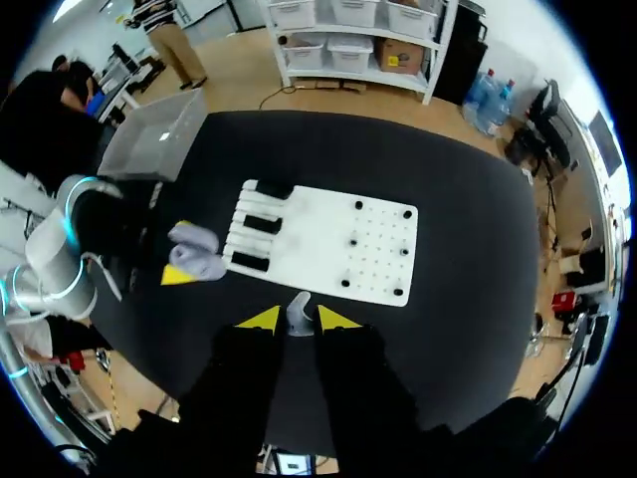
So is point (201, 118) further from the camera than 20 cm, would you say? yes
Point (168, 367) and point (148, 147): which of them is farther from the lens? point (148, 147)
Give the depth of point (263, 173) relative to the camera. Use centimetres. 36.1 cm
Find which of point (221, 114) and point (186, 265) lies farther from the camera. point (221, 114)
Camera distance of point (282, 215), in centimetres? 33.0 cm
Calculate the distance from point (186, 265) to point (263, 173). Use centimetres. 24.5 cm
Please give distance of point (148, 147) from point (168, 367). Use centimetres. 57.0 cm
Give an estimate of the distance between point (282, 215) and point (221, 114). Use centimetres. 33.1 cm
